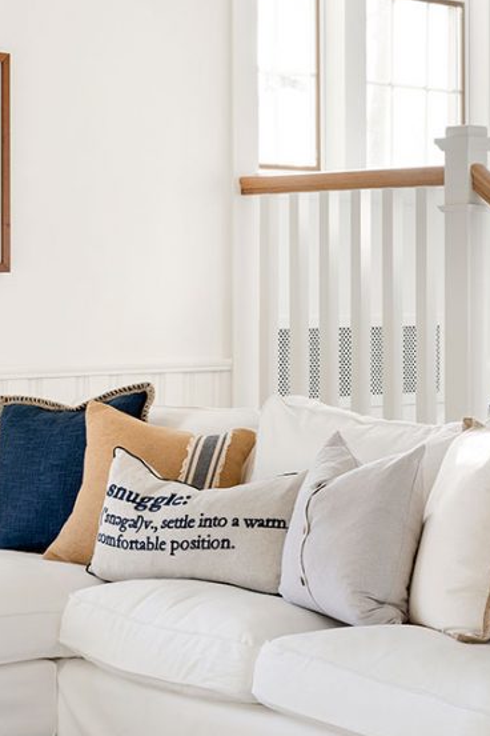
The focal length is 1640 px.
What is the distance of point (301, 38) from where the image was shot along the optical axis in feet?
20.8

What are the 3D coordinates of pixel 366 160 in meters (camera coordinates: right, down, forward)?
(0.49, -0.83, 6.49)

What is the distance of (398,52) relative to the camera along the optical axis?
6.64 meters

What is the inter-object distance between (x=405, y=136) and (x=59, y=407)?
103 inches

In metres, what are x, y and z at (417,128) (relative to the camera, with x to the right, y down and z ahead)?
(0.72, -0.99, 6.75)

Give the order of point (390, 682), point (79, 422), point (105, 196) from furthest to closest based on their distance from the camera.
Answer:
point (105, 196) > point (79, 422) > point (390, 682)

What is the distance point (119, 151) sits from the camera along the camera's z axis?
5572 mm

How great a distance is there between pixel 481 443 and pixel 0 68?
2.49 metres

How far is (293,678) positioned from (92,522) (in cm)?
109

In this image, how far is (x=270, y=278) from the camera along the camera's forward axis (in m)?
5.84

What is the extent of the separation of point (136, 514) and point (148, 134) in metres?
2.08

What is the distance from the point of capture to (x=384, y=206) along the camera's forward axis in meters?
5.41

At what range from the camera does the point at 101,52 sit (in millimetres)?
5511

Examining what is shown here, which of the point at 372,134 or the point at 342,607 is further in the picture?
the point at 372,134

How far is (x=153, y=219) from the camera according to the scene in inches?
224

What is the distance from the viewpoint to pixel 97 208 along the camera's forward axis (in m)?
5.53

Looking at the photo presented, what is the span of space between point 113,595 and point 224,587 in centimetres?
26

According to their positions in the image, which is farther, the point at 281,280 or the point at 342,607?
the point at 281,280

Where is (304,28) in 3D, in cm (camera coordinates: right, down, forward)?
(23, -133, 634)

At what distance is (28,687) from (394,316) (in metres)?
2.04

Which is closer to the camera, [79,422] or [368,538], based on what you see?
[368,538]

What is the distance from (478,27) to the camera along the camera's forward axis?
6.90m

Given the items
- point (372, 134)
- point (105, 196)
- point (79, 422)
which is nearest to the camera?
point (79, 422)
